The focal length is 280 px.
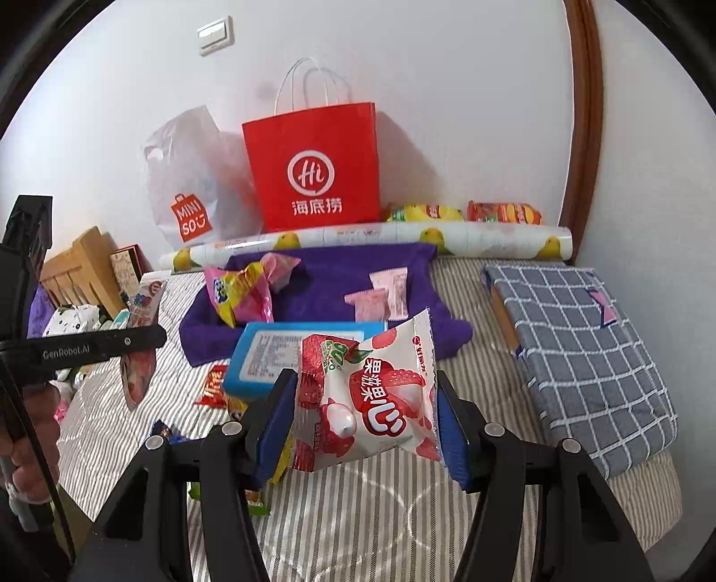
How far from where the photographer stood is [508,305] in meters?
0.31

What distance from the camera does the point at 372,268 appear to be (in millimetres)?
429

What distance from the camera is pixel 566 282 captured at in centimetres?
34.5

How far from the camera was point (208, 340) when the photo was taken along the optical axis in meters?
0.31

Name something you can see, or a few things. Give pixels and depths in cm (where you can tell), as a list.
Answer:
- white lychee jelly packet (371, 398): 10.3 cm
- folded checked cloth (576, 348): 25.7 cm
- wooden headboard (76, 273)

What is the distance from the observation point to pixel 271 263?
387 millimetres

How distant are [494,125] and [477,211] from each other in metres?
0.20

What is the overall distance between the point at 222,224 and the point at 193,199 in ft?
0.27

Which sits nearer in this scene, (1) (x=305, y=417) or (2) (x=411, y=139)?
(1) (x=305, y=417)

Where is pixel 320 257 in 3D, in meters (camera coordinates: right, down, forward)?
(-0.071, -0.077, 0.451)

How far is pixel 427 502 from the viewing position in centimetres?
18.4

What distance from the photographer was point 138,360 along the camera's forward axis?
150mm

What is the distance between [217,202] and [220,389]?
357 millimetres

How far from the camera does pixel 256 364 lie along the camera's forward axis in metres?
0.24

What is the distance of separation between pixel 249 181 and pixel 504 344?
1.793 ft

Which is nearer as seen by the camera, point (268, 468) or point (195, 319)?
point (268, 468)

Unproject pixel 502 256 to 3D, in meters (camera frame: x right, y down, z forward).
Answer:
(0.253, -0.087, 0.451)

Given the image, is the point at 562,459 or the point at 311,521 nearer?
the point at 562,459
